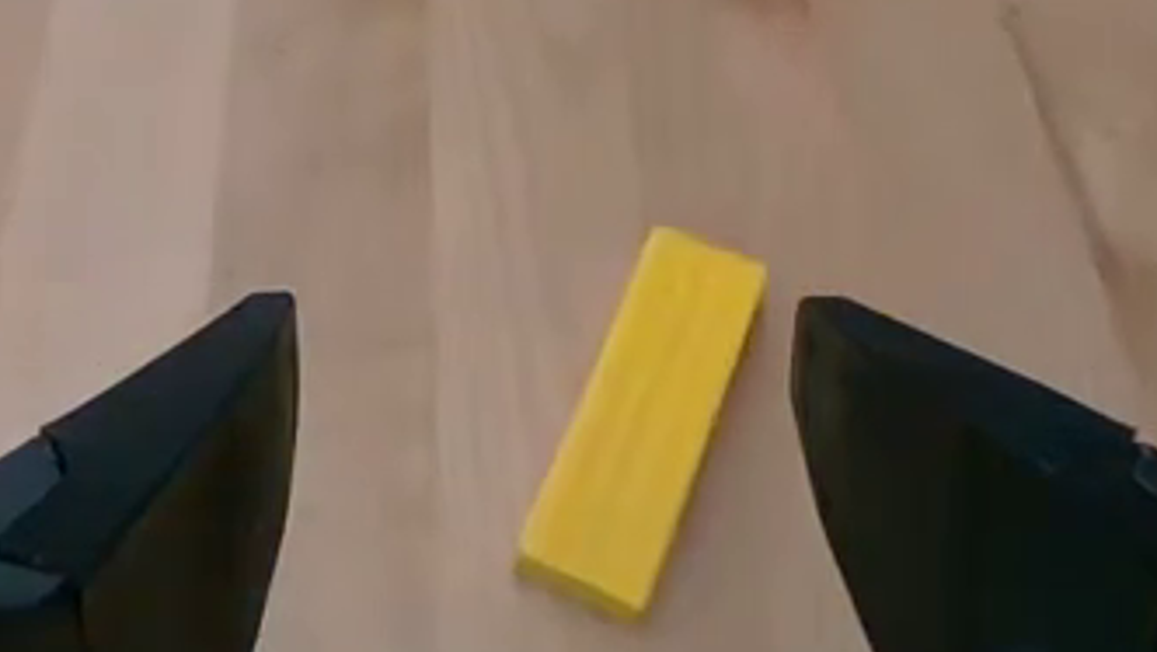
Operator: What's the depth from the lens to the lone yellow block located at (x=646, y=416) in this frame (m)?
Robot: 0.208
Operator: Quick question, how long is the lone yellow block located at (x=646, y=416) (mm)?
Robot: 74
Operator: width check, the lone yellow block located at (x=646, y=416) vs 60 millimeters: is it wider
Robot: No
